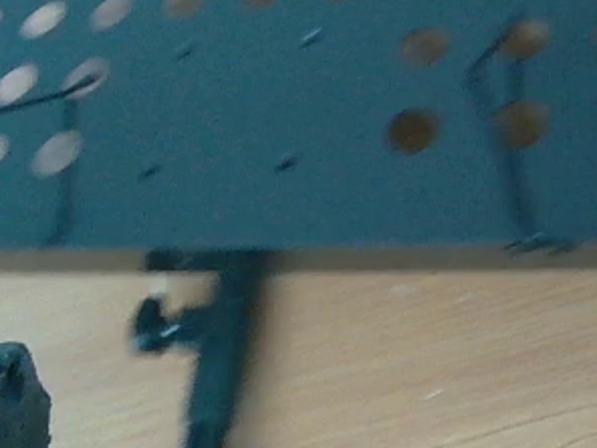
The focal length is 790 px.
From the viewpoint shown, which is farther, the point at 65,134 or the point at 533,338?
the point at 65,134

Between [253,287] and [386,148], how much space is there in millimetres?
92

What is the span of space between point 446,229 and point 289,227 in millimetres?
63

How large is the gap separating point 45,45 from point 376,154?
20.5 cm

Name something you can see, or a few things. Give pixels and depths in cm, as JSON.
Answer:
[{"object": "stand", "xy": [319, 43], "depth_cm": 35.6}]

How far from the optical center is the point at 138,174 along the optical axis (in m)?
0.360

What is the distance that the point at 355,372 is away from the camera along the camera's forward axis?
1.119 ft

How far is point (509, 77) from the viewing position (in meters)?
0.310

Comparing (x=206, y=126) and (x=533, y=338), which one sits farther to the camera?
(x=206, y=126)

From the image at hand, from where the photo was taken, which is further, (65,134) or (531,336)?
(65,134)

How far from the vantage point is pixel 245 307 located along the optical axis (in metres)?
0.360

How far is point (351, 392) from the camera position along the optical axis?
339 mm

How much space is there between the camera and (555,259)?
28.0 cm

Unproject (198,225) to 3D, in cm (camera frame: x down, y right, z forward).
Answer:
(0.0, -4.0, 33.4)

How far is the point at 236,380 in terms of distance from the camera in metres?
0.353

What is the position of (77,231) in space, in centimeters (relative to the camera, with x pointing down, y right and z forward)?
(0.2, -9.3, 35.7)

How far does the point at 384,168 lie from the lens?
1.024ft

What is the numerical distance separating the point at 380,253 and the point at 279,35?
123 millimetres
